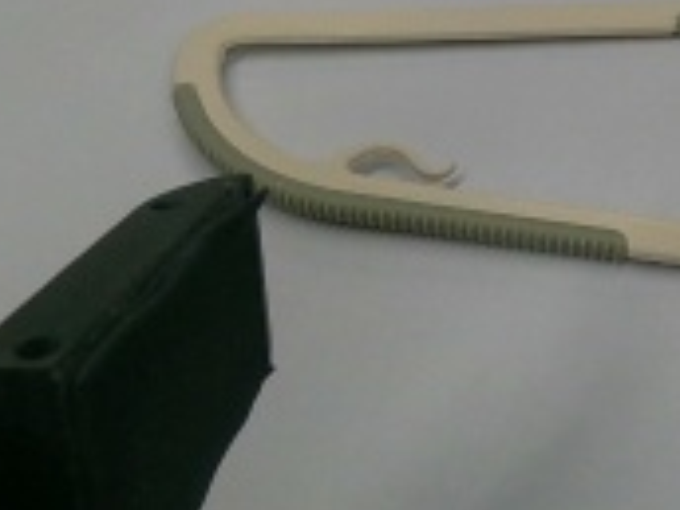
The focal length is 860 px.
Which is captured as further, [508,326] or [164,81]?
[164,81]

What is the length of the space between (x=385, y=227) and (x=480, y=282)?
0.085ft

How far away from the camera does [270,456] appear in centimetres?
17.3

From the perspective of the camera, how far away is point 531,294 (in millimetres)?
182

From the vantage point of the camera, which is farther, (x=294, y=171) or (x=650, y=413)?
(x=294, y=171)

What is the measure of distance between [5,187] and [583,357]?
14.3 cm

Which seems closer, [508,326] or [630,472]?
[630,472]

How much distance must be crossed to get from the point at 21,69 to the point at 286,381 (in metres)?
0.13

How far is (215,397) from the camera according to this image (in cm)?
8.9

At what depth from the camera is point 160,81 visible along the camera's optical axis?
0.24 metres

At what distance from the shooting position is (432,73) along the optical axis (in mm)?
226

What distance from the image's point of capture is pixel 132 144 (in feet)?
0.74

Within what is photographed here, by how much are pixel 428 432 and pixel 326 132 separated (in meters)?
0.08

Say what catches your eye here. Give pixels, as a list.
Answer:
- hanger [476,223]

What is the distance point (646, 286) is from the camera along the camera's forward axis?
179 millimetres

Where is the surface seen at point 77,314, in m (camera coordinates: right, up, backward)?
(-0.021, -0.004, -0.076)

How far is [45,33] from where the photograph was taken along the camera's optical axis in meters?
0.26

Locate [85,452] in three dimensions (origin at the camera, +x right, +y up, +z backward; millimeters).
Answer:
(-18, -15, -72)
